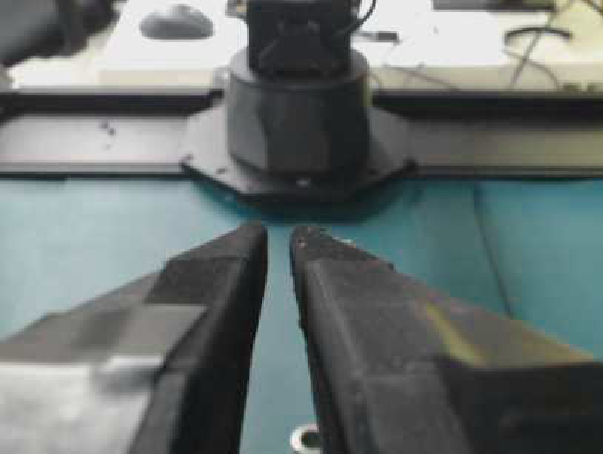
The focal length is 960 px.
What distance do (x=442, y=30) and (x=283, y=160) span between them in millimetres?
481

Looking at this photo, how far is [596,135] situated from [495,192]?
0.154 metres

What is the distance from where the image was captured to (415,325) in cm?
10.2

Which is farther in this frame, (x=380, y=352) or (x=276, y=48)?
(x=276, y=48)

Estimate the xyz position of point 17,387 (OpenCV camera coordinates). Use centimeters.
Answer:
(-2.5, 1.4, 8.5)

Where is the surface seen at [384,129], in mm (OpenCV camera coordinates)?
(70, -82, 814)

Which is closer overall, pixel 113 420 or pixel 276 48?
pixel 113 420

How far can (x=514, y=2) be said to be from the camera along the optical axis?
1228 mm

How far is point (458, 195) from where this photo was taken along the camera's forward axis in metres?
0.759

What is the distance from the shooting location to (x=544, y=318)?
62.2cm

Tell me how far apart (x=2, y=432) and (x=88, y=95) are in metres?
0.839

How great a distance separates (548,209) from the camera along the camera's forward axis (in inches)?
29.23

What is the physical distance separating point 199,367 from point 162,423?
15mm

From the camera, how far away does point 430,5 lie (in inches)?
47.72

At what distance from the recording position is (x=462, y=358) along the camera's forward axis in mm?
93

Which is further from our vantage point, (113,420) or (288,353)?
(288,353)

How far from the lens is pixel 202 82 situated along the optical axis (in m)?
1.020

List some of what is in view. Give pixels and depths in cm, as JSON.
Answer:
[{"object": "washer", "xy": [305, 444], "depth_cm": 53.1}]
